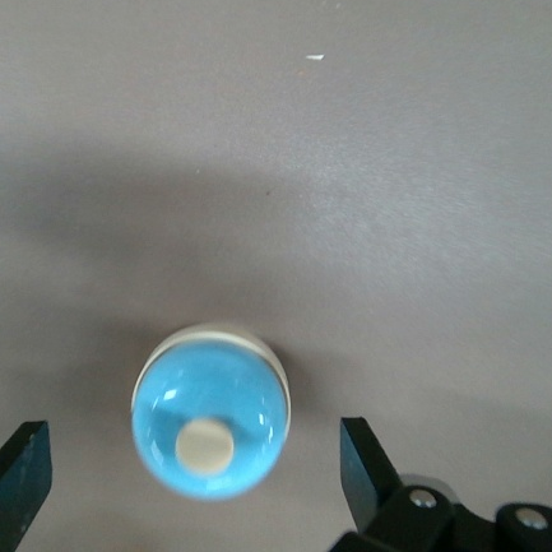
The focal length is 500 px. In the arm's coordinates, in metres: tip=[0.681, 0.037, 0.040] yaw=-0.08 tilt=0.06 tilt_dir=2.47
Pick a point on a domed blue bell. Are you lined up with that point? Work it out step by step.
Domed blue bell: pixel (209, 413)
Going straight down, the gripper lands at: (196, 420)
Offset right in the picture ~ 0.005 m
Offset up in the picture ~ 0.001 m
Picture right, in the arm's axes = (cos(yaw), sin(yaw)) = (cos(-0.08), sin(-0.08)) = (0.997, -0.080)
Picture up, in the arm's axes = (-sin(yaw), cos(yaw)) = (0.080, 0.997)
Move = offset right * picture right + offset up * picture up = 0.005 * (0.997, -0.080) + 0.001 * (0.080, 0.997) = (0.005, 0.001) m
Target = tip + move = (0.681, 0.037) + (0.005, 0.001) = (0.686, 0.038) m
Length of the move = sqrt(0.005**2 + 0.001**2) = 0.005 m
Lined up (within 0.02 m)? 0.005 < 0.02, so yes
